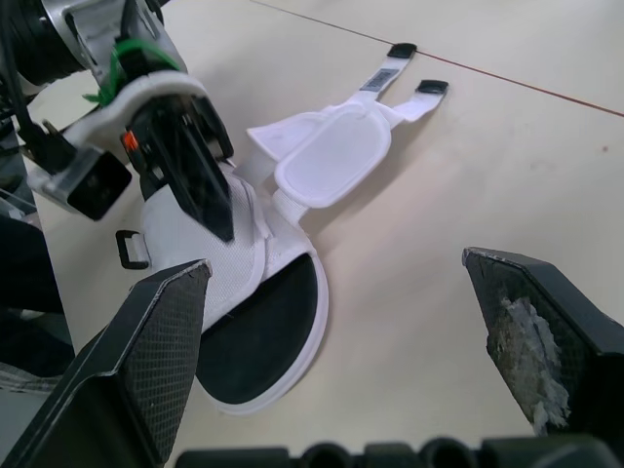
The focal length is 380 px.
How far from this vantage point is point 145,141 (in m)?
0.214

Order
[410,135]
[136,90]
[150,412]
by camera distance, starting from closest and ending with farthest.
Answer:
[150,412] → [136,90] → [410,135]

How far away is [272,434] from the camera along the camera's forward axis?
20.6 cm

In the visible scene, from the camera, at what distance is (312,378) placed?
21.4 centimetres

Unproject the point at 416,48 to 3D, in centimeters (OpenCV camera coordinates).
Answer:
(9.4, -17.3, 34.1)

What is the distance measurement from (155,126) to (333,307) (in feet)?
0.477

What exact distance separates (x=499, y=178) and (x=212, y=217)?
180 millimetres

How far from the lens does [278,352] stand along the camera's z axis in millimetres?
215

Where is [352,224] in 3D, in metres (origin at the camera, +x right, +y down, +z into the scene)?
(0.027, -0.010, 0.262)

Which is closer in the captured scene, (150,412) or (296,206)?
(150,412)

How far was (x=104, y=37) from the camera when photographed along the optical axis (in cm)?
23.4

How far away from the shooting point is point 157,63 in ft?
0.744

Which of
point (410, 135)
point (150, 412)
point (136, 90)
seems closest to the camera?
point (150, 412)

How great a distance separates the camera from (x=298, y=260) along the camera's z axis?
0.236m

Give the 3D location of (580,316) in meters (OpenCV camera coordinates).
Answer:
(0.045, 0.013, 0.064)

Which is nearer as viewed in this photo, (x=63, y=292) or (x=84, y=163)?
(x=84, y=163)

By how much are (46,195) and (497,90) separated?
0.314 metres

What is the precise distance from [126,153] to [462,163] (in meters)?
0.218

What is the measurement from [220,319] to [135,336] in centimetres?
16.7

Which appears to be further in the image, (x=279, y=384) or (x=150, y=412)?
(x=279, y=384)

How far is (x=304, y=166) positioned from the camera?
230mm

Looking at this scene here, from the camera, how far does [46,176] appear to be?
0.708ft

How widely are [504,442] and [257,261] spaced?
17.6 cm
